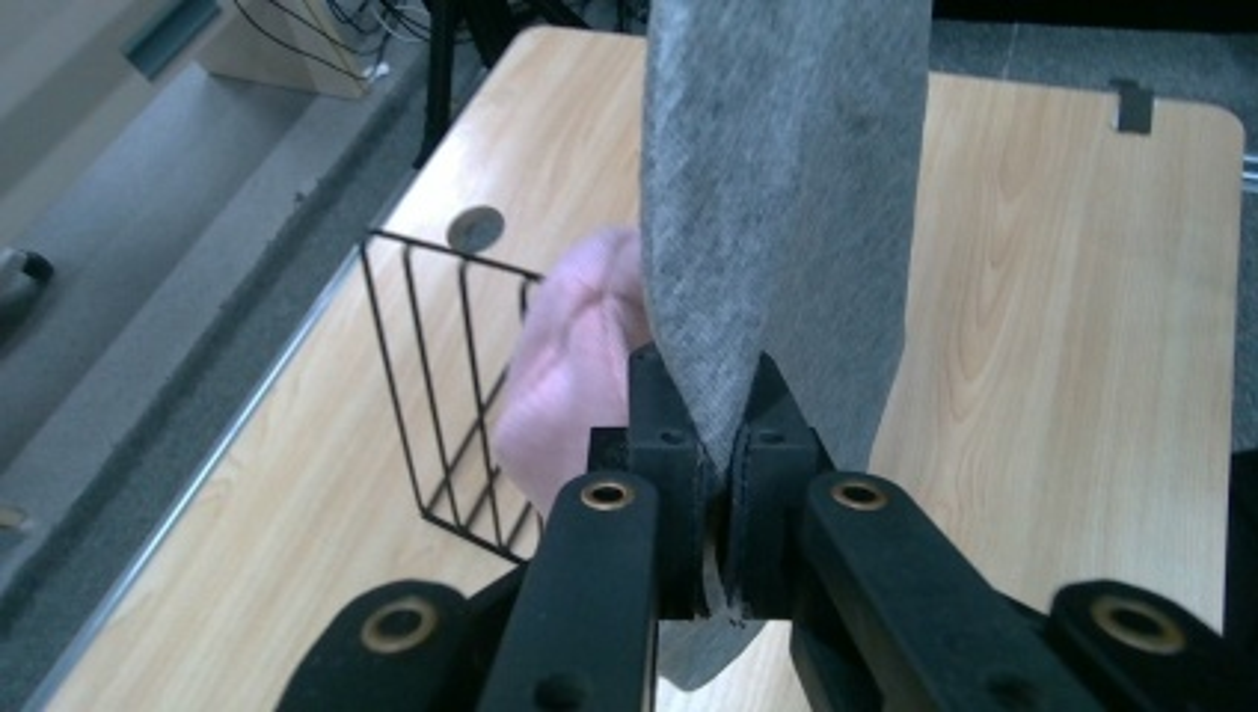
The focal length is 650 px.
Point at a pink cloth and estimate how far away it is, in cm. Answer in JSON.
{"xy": [574, 369], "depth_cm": 23.5}
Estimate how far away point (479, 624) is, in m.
0.06
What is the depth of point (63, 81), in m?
1.07
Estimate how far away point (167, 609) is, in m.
0.42
